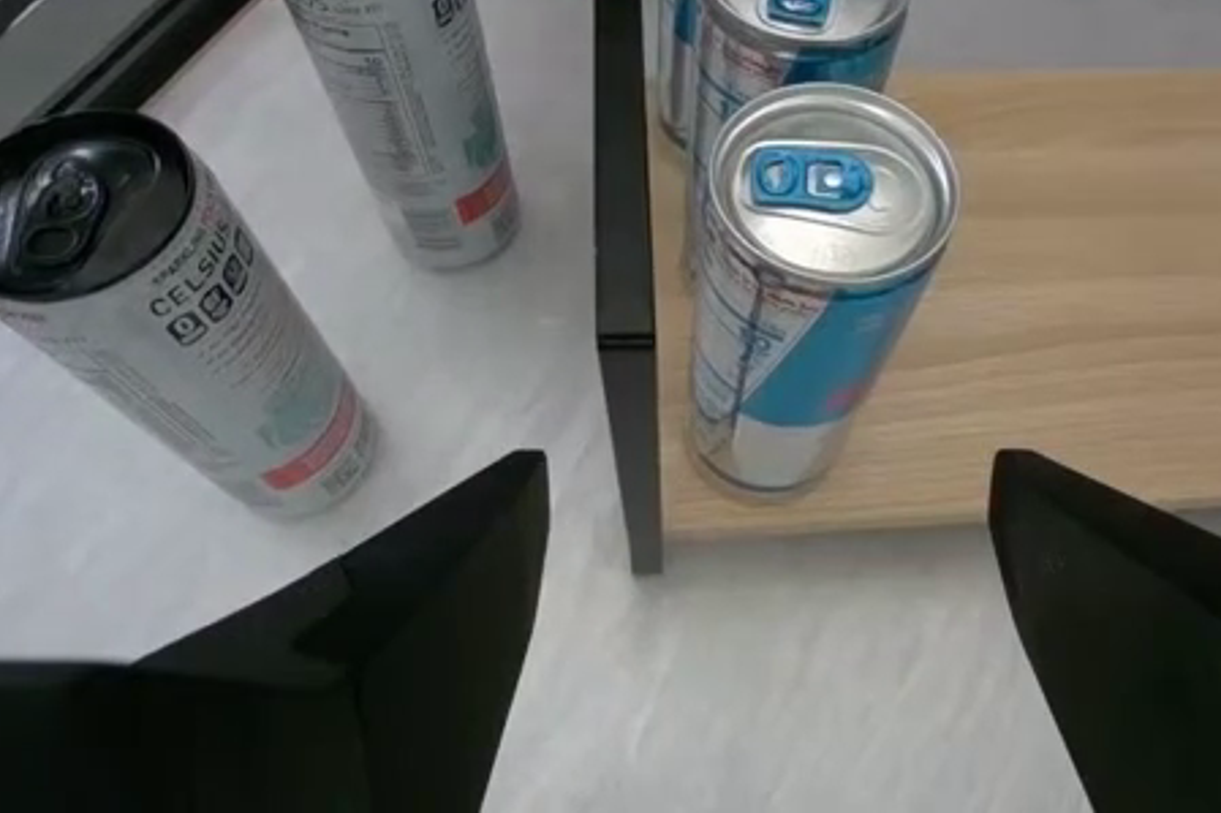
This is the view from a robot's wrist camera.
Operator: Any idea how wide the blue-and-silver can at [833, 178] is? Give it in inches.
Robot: 1.9 inches
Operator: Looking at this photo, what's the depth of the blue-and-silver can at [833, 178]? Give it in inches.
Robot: 7.2 inches
